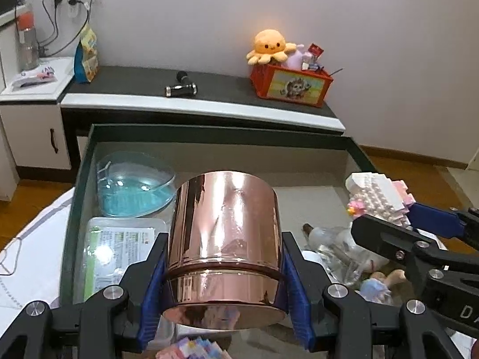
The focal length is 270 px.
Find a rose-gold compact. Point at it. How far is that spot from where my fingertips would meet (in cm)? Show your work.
Where the fingertips would meet: pixel (221, 240), depth ≈ 13.1 cm
Rose-gold compact: pixel (222, 270), depth ≈ 8.0 cm
Forward = object depth − fingertip depth = 8.0 − 13.1 = -5.1 cm
Right of the fingertips ≈ 0.0 cm
Down from the fingertips ≈ -0.4 cm
Straight-line distance = √(forward² + right² + down²) = √((-5.1)² + 0.0² + (-0.4)²) = 5.1 cm
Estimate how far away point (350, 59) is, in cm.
129.0
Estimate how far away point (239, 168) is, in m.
0.282
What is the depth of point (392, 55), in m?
1.280
